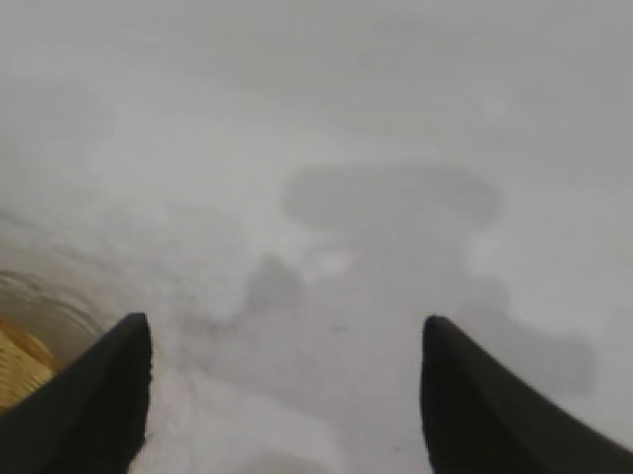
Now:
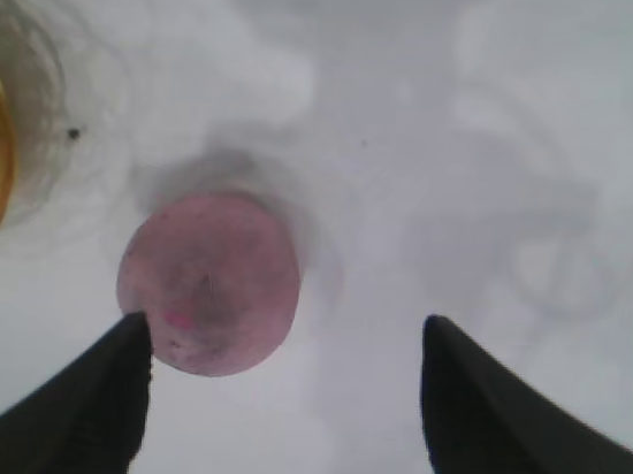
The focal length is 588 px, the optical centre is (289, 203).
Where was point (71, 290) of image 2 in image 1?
out of view
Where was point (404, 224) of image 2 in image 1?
out of view
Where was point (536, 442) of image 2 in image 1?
on the gripper
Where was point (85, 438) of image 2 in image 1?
on the gripper
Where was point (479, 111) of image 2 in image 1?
hidden
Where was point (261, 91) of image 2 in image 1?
[308, 403]
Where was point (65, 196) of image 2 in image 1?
out of view
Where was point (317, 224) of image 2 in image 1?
out of view
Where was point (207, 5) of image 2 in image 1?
[262, 331]
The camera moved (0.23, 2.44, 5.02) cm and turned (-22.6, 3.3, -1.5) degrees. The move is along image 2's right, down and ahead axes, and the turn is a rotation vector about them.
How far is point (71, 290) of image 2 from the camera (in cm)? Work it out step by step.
Match in image 1: out of view, so can't triangulate
Depth: about 25.8 cm
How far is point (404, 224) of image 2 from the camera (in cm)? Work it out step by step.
Match in image 1: out of view, so can't triangulate
Depth: about 23.2 cm
